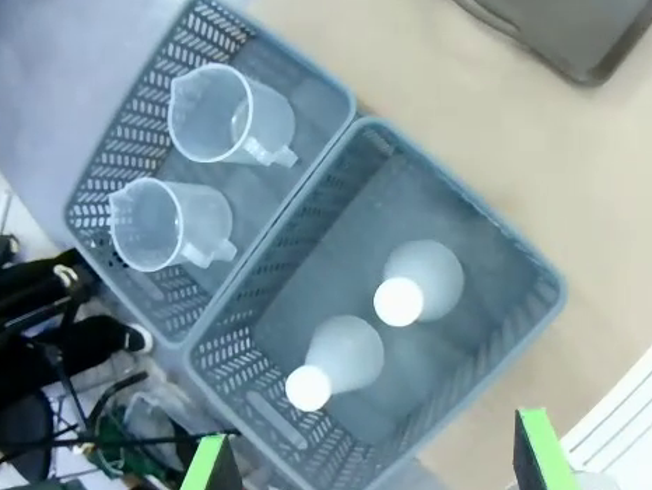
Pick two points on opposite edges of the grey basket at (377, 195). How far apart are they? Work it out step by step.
True size ~ 22.3 cm
Edges: (270, 233), (460, 409)
Size in the image = sqrt((460 - 270)**2 + (409 - 233)**2) = 259 px
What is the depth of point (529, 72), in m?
0.459
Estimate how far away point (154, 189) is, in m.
0.501
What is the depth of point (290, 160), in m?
0.510
